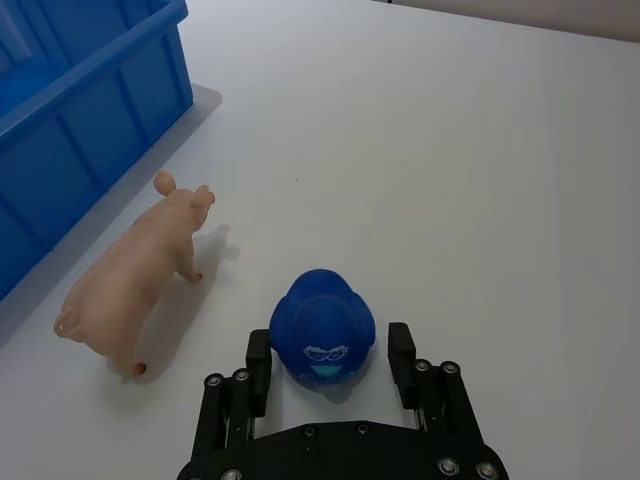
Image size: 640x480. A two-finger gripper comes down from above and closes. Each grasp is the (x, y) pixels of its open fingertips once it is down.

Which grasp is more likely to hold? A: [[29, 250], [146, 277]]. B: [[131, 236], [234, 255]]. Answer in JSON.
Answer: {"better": "B", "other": "finger_hits_object"}

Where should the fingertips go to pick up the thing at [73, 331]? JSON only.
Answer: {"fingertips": [[87, 263], [231, 295]]}

